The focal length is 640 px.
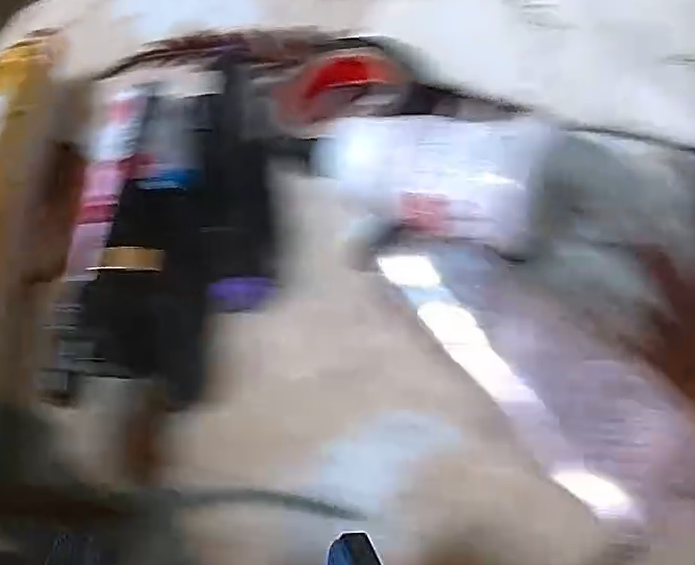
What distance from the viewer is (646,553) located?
131 mm

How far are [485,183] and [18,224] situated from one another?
188mm

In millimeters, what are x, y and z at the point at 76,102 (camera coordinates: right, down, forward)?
(-138, -101, 311)

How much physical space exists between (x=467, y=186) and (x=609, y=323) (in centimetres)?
5.3

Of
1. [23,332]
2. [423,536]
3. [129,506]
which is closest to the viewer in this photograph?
[423,536]

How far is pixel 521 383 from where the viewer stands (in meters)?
0.164

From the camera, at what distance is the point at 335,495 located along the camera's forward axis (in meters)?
0.160

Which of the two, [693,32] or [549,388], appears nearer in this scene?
[549,388]

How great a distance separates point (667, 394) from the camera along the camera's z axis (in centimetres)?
14.8

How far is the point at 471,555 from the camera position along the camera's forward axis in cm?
14.2

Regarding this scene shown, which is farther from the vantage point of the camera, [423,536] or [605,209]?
[605,209]

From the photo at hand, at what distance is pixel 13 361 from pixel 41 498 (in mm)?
63

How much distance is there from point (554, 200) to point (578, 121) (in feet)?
0.114

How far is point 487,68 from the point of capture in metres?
0.220

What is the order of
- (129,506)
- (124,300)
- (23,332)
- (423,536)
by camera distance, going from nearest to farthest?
(423,536) → (129,506) → (124,300) → (23,332)

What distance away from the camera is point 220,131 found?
23.7cm

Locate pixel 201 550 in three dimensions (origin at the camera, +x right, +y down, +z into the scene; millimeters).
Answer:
(-38, 72, 159)

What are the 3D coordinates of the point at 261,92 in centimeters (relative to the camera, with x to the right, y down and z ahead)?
(-3.4, -8.3, 26.7)

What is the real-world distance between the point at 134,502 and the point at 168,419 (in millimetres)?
28

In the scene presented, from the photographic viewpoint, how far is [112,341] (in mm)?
195

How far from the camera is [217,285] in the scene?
0.199 m

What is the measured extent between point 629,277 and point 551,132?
62 millimetres

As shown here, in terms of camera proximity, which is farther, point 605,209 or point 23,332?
point 23,332
